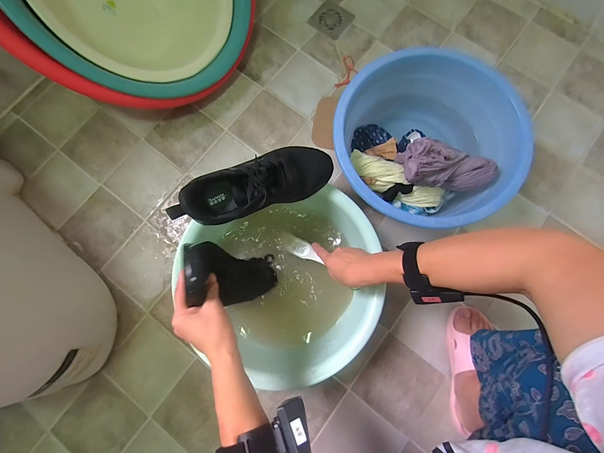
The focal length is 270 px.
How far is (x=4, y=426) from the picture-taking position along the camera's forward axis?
59.6cm

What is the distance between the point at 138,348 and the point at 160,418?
0.153 metres

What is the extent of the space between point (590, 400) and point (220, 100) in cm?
81.7

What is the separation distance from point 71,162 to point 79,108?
0.159 meters

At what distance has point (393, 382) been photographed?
59.2cm

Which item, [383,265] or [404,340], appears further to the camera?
[404,340]

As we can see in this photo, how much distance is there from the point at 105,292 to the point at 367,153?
66.9 cm

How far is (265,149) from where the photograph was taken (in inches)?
27.44

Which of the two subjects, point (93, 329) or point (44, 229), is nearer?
point (93, 329)

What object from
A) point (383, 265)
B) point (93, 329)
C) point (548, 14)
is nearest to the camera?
point (383, 265)

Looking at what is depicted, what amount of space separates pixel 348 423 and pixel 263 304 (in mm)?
313

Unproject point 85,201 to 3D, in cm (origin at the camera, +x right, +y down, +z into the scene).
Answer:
(-53.5, -6.2, 67.6)

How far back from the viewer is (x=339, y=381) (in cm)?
59.9

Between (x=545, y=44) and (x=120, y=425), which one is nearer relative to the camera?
(x=120, y=425)

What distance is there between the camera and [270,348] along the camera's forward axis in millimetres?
549

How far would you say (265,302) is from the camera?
575mm

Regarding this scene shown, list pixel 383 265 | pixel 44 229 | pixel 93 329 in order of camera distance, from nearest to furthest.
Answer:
pixel 383 265 → pixel 93 329 → pixel 44 229

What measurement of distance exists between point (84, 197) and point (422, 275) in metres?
0.778

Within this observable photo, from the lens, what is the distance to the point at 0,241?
0.513 m

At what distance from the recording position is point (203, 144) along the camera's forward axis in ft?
2.289

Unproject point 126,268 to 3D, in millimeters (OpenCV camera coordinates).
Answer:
(-417, 100, 648)

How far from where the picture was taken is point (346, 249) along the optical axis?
1.632 ft

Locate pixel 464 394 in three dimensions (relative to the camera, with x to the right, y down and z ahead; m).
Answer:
(0.313, 0.323, 0.526)
